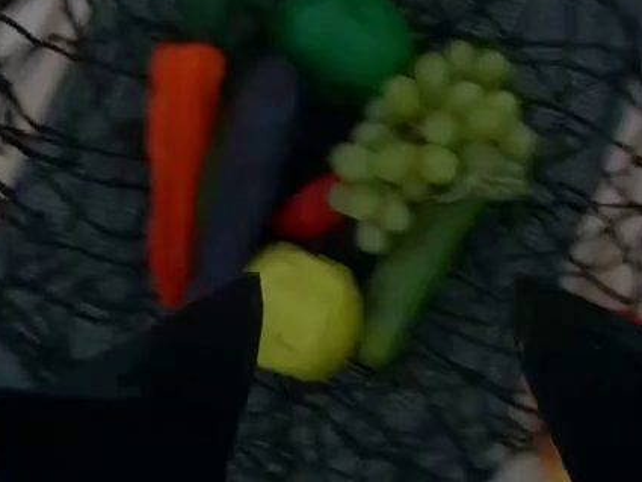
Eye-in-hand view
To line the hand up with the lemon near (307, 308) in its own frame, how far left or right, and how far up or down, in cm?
left: 3.0 cm; down: 6.9 cm

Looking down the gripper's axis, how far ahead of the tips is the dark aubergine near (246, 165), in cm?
14.2 cm

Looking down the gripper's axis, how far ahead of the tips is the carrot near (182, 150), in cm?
15.1 cm

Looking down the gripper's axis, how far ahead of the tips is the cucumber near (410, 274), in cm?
15.1 cm

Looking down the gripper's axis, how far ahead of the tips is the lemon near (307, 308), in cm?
11.3 cm

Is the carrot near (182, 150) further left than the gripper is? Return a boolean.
true

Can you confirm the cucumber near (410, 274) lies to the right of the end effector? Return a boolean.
true

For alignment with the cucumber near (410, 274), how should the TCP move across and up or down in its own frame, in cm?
right: 2.4 cm; down: 7.0 cm

